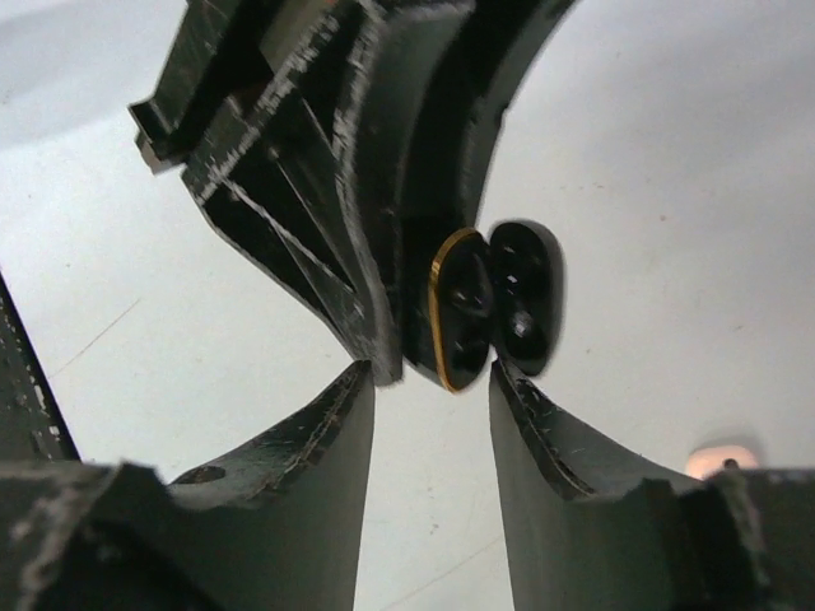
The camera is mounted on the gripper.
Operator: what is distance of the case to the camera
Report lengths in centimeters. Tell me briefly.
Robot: Roughly 14.7 cm from the viewpoint.
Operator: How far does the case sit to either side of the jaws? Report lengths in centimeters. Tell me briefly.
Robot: Probably 0.8 cm right.
